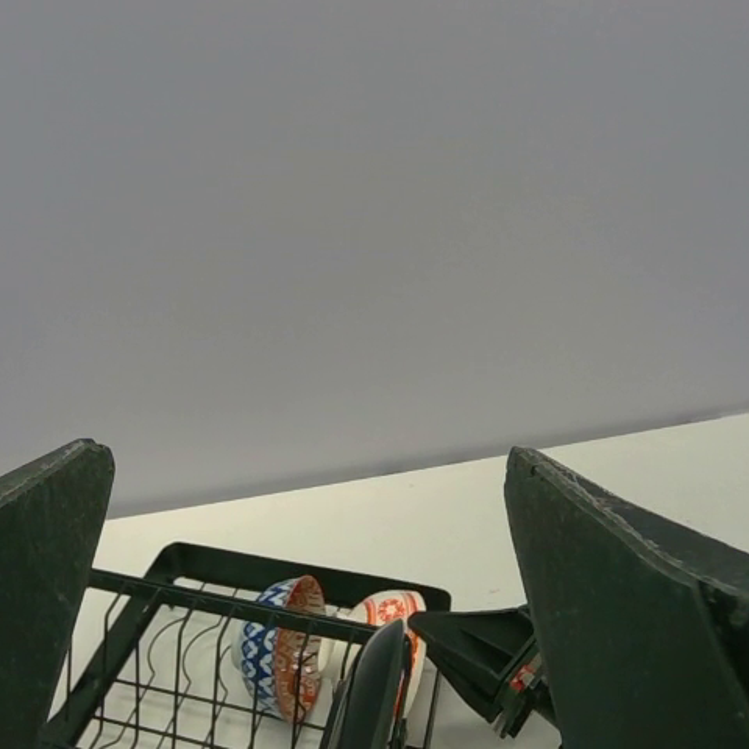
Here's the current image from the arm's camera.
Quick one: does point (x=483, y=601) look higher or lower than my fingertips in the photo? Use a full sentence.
In the photo, point (x=483, y=601) appears lower than the fingertips.
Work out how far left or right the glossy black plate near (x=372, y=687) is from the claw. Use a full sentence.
The side-to-side move that centers the gripper on the glossy black plate near (x=372, y=687) is 0.9 inches to the right.
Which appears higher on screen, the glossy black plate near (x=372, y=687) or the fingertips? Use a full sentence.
The fingertips are higher in the picture.
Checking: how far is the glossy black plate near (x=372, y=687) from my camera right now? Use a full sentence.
From the viewpoint of this photo, the glossy black plate near (x=372, y=687) is 10.0 inches away.
